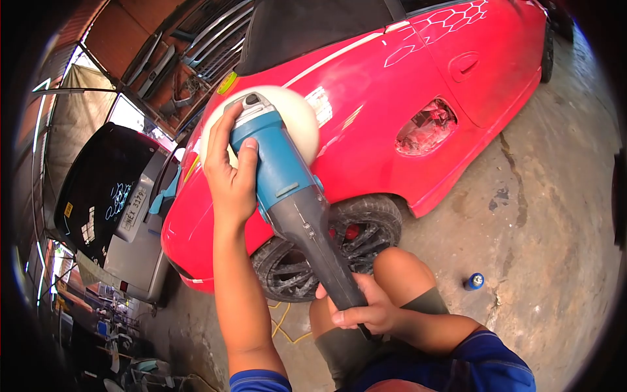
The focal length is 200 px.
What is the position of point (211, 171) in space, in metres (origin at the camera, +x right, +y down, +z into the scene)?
(-0.135, -0.035, 0.222)

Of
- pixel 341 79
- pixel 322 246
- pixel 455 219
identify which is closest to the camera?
pixel 322 246

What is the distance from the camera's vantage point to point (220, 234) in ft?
0.820

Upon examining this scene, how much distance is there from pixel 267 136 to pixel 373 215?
46.0 centimetres

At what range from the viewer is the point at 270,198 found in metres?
0.234

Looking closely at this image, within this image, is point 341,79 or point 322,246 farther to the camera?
point 341,79

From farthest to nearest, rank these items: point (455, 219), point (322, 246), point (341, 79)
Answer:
1. point (455, 219)
2. point (341, 79)
3. point (322, 246)

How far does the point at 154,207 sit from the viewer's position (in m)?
0.734

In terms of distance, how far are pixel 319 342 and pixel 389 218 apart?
0.487m

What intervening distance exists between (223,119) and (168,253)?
0.840 metres

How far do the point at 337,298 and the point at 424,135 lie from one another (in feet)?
1.911

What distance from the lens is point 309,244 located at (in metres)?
0.229

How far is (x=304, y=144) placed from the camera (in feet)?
1.214

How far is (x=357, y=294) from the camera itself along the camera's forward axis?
0.239 metres

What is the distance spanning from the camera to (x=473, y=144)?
0.654 meters

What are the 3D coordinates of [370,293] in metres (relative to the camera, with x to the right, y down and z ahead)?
(0.070, 0.132, 0.257)

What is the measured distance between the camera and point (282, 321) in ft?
3.475

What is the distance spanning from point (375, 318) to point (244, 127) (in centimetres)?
29.8

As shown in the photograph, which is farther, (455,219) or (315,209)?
(455,219)

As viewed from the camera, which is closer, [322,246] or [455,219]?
[322,246]

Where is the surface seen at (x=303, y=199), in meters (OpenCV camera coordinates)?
(-0.020, 0.000, 0.234)

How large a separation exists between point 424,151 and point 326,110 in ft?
1.116

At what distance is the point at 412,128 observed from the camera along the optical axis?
22.72 inches
